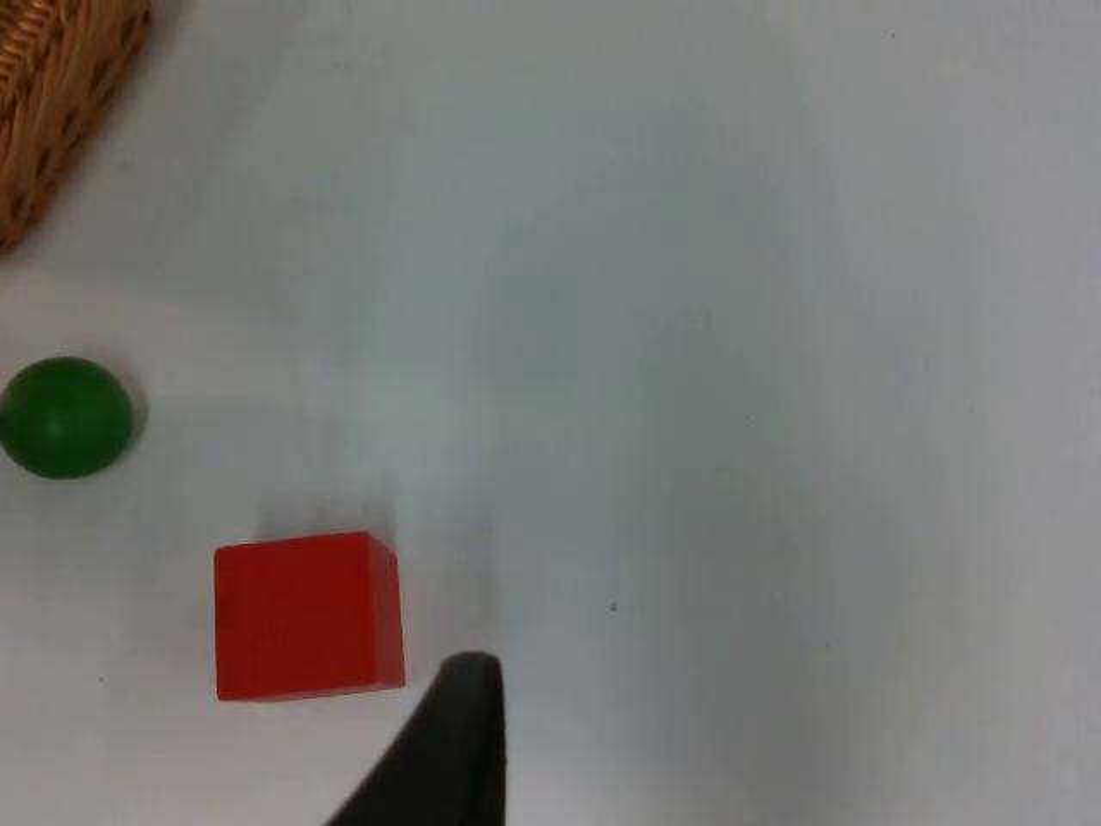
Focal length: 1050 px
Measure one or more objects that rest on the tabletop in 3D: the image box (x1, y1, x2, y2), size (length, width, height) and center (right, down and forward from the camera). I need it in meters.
red cube: [215, 532, 404, 700], [0.052, 0.049, 0.051], [-0.077, 0.071, 0.351] m

